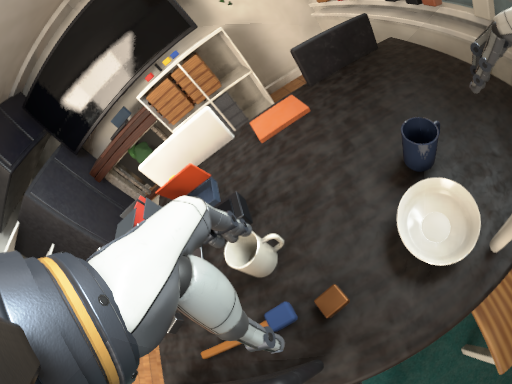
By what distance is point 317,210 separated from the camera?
50.9cm

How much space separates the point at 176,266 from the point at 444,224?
470 millimetres

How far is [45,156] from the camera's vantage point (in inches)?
85.32

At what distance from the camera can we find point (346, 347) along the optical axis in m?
0.30

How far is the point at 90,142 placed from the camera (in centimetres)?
236.6

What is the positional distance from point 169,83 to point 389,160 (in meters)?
2.04

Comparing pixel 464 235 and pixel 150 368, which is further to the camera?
pixel 150 368

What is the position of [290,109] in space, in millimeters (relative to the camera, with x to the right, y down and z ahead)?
(133, -317, 776)

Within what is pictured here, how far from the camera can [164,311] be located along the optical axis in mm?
67

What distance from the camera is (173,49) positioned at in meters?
1.99

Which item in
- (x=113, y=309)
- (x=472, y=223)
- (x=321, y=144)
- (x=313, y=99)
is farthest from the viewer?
(x=313, y=99)

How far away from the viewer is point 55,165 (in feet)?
5.70

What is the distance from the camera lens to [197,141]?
2.891ft

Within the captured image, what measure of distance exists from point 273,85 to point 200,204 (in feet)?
9.22

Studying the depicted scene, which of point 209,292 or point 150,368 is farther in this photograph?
point 150,368

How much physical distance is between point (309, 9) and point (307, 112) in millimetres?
2424

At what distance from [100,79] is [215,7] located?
1.50 meters

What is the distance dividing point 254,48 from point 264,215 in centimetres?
245.9

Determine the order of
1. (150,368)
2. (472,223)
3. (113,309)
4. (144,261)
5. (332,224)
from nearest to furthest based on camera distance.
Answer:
(113,309) < (144,261) < (472,223) < (332,224) < (150,368)

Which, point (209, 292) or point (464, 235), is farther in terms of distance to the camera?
point (464, 235)

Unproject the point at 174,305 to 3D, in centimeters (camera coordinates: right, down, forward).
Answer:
(-3.3, 4.6, 7.5)

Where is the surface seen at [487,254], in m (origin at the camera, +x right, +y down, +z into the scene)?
(0.445, 0.120, 0.224)

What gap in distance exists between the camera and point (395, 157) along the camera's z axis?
0.46 m
